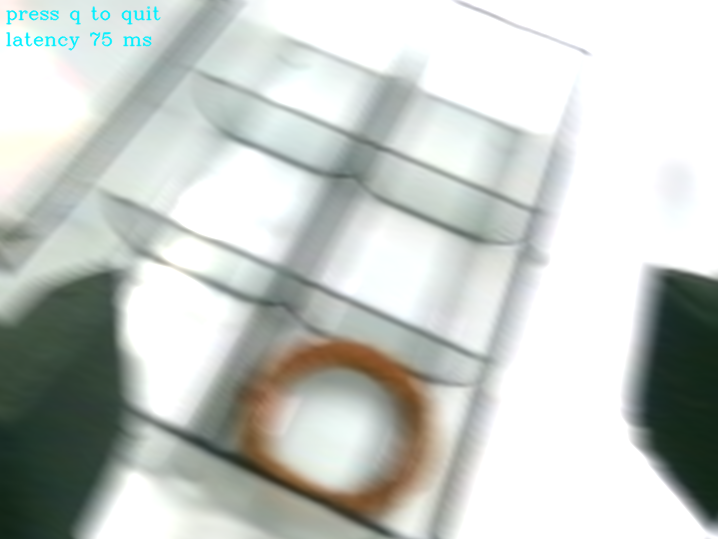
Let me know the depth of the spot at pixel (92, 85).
approx. 264 millimetres
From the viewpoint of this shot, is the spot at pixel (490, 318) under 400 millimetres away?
yes
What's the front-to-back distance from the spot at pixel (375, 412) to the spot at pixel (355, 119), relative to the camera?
approx. 60 millimetres
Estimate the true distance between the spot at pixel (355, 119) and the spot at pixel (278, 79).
approx. 35 millimetres
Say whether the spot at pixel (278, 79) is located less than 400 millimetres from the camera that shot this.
yes
